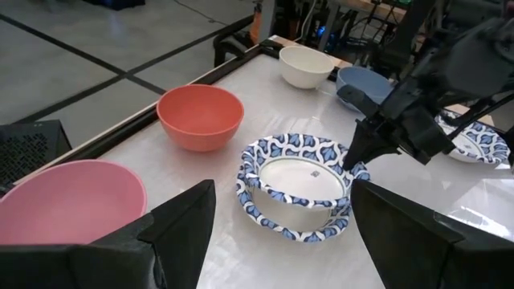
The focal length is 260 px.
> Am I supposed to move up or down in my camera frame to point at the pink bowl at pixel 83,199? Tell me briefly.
I'd say down.
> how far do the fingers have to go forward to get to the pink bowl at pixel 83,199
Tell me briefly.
Something like 19.6 cm.
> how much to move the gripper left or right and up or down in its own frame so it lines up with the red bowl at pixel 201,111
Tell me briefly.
Shift 12.8 cm to the left and 5.6 cm down.
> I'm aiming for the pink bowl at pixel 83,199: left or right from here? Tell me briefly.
Easy: left.
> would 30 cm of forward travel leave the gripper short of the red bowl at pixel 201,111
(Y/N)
Y
